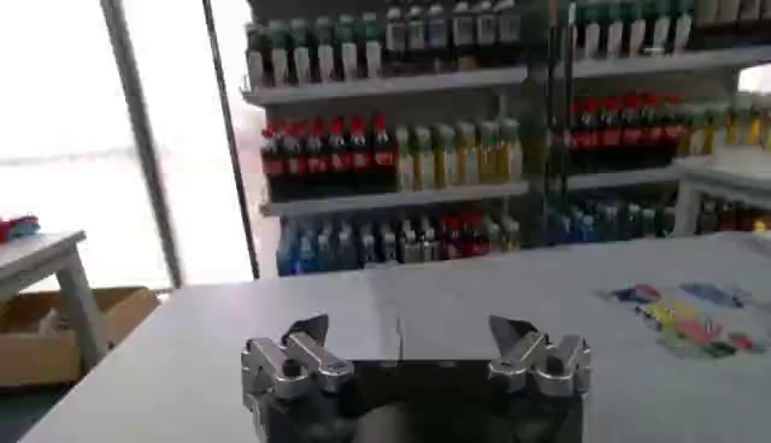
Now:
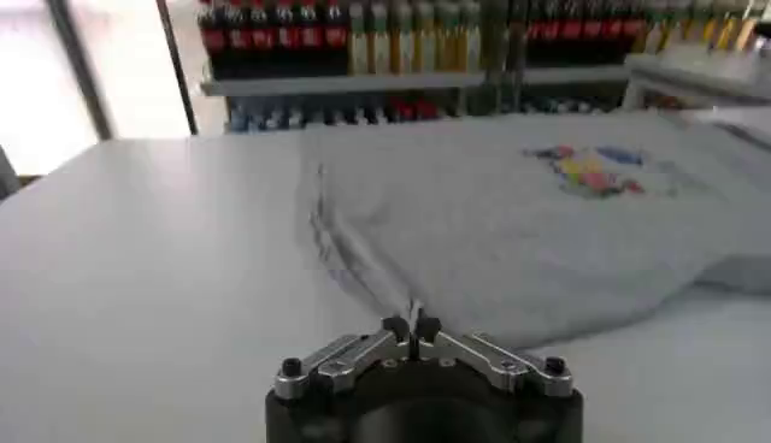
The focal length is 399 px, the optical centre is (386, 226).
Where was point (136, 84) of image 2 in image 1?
[200, 203]
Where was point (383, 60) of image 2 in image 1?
[429, 177]
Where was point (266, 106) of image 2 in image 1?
[317, 221]
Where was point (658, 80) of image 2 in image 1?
[713, 183]
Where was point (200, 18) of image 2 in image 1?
[262, 150]
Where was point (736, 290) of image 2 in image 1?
out of view
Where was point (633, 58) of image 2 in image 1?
[680, 162]
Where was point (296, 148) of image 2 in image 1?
[359, 290]
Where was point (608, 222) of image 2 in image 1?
[731, 396]
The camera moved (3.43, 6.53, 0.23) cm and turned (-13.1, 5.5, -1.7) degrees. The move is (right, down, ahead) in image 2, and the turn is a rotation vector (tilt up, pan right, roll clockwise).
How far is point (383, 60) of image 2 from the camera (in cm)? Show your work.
Match in image 1: (429, 177)
Lens distortion: small
Without the rotation = (429, 177) rotated by (13.1, -5.5, 1.7) degrees = (395, 81)
Shift in y = 81 - 60 = 21 px
Pixels from centre = 81 - 226 = -145 px
Depth = (focal length * move down - pixels from centre * move ahead) / shift = (399 * 6.53 - (-145) * 0.23) / 21 = (2605.47 - (-33.35)) / 21 = 2638.82 / 21 = 125.7 cm
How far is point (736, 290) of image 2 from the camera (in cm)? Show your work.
Match in image 1: out of view, so can't triangulate
Depth: about 26.4 cm
